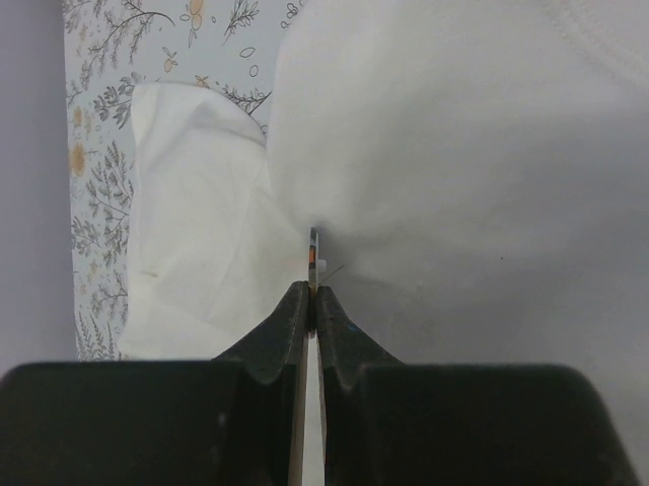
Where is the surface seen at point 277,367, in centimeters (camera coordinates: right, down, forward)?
(-0.7, 2.3, 7.4)

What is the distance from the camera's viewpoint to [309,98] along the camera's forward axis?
15.3 centimetres

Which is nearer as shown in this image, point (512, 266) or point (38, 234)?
point (512, 266)

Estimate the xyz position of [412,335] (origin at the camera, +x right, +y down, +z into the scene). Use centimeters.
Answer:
(3.6, 3.3, 14.8)

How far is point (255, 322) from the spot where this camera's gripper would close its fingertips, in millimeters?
67

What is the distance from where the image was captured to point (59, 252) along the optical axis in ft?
1.424

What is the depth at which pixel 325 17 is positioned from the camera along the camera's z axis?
14.2cm

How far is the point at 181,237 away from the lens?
250 mm

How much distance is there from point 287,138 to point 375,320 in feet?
0.270

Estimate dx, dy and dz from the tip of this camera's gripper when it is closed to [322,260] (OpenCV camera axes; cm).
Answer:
(0.4, -1.2, 1.4)

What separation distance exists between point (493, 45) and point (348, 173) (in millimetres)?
63

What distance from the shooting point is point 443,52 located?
128 millimetres

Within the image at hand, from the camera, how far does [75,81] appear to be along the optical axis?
35.5 cm

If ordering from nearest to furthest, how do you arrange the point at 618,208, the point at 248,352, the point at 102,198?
the point at 248,352 → the point at 618,208 → the point at 102,198

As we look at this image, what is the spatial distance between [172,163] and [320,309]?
0.166m

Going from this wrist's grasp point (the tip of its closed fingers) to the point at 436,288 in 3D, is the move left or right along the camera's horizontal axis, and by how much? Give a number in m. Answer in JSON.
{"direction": "right", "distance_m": 0.044}

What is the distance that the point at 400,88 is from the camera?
0.136 metres

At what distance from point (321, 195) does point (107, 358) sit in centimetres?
30.8

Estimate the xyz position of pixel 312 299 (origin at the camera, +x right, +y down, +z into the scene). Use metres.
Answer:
(-0.001, 0.017, 0.128)

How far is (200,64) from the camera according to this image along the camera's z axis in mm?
225

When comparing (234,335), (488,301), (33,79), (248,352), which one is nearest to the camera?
(248,352)

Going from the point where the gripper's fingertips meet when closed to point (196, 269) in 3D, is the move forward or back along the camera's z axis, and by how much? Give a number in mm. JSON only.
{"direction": "forward", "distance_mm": 93}

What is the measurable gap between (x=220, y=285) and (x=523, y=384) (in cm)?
20.4

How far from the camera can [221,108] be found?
21.4cm

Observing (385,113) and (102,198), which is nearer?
(385,113)

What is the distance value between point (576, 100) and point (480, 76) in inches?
1.14

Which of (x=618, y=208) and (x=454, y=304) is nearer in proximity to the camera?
(x=618, y=208)
